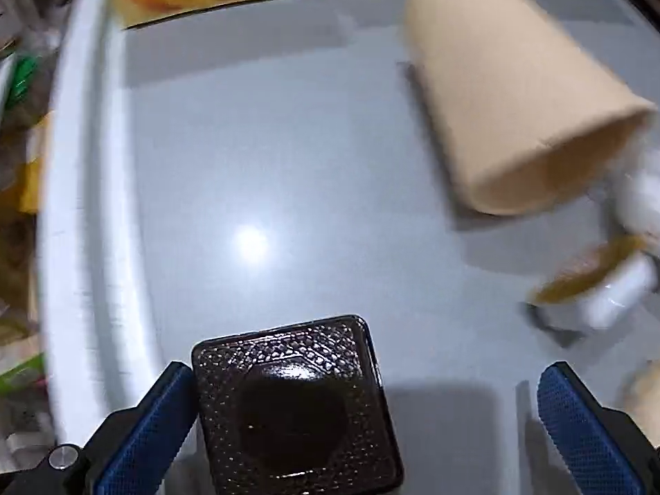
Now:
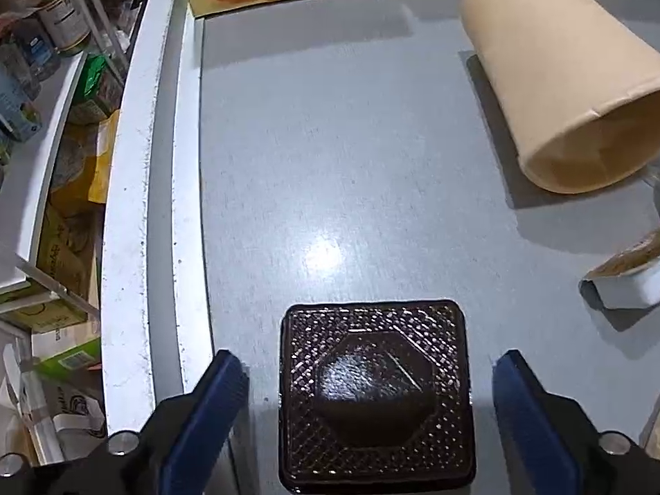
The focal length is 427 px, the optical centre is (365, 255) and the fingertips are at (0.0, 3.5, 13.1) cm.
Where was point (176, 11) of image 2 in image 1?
[105, 22]
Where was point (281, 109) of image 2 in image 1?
[214, 129]
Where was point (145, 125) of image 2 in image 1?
[75, 151]
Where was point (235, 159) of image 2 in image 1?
[169, 183]
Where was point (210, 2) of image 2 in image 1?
[139, 12]
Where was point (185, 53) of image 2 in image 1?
[113, 69]
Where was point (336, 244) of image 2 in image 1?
[279, 270]
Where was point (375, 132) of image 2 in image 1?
[311, 152]
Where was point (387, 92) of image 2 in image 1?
[323, 108]
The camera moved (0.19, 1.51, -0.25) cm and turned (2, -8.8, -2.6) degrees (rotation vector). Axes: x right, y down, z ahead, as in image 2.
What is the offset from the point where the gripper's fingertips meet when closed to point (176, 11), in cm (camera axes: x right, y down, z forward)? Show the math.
Same point in image 1: (105, 22)
Lens distortion: too large to triangulate
Depth: about 18.8 cm
Right of the camera: about -10.3 cm
Down from the camera: about -13.3 cm
Offset = (right, down, depth) - fingertips = (-10.3, -13.3, 18.8) - (0.0, 3.5, 13.1) = (-10.3, -16.8, 5.7) cm
Between the fingers? no
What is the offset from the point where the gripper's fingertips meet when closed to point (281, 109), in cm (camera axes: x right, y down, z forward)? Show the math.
Same point in image 1: (214, 129)
Lens distortion: significant, but it mostly cancels in the depth
With the camera's turn undone = (214, 129) rotated by (-2, 8.8, 2.6) degrees = (291, 145)
Parallax in y = 145 - 109 = 36 px
Pixels from centre = 145 - 255 = -110 px
Depth = (focal length * move down - pixels from centre * move ahead) / parallax = (427 * 1.51 - (-110) * (-0.25)) / 36 = (644.77 - 27.5) / 36 = 617.27 / 36 = 17.1 cm
Right of the camera: about -3.6 cm
Down from the camera: about -6.2 cm
Offset = (right, down, depth) - fingertips = (-3.6, -6.2, 17.1) - (0.0, 3.5, 13.1) = (-3.6, -9.7, 4.0) cm
Between the fingers? no
